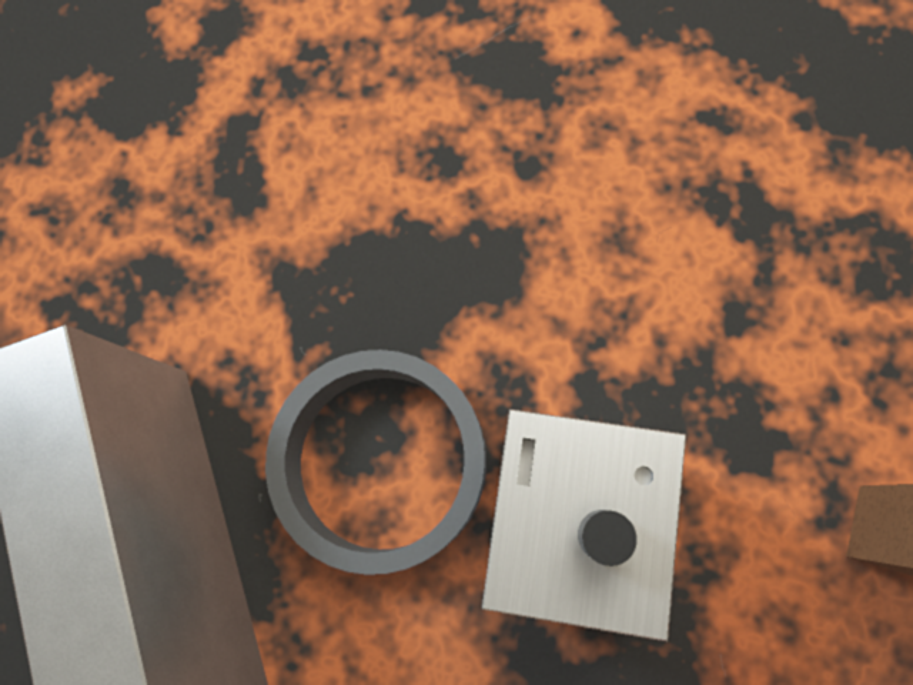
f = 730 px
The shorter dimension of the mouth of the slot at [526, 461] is 0.004 meters.
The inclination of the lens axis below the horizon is 77 degrees.
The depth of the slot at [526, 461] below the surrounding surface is 0.007 meters.
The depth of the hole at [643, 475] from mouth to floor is 0.004 meters.
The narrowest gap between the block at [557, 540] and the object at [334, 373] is 0.008 meters.
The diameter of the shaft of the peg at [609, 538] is 0.016 meters.
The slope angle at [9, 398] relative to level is 0 degrees.
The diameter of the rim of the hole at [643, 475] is 0.006 meters.
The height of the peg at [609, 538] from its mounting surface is 0.017 meters.
